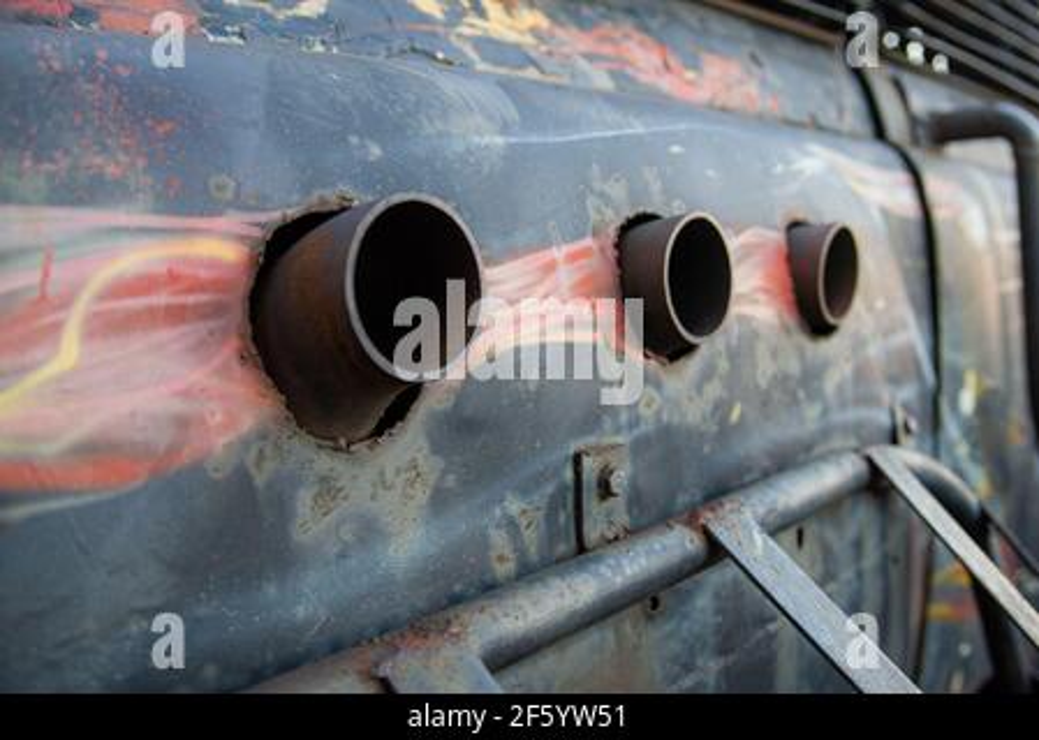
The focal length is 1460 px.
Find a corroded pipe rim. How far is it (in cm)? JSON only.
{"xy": [352, 276], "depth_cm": 69.2}
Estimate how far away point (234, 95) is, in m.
0.737
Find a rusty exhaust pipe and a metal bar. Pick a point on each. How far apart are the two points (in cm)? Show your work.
Rusty exhaust pipe: pixel (359, 308), depth ≈ 77.8 cm
Metal bar: pixel (630, 581), depth ≈ 86.9 cm
Offset in the image plane ≈ 21.9 cm
Depth offset = 86.9 − 77.8 = 9.1 cm
Total distance = √(offset in the image plane² + depth offset²) = √(21.9² + 9.1²) = 23.7 cm
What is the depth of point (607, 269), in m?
0.911
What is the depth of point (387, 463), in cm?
77.3
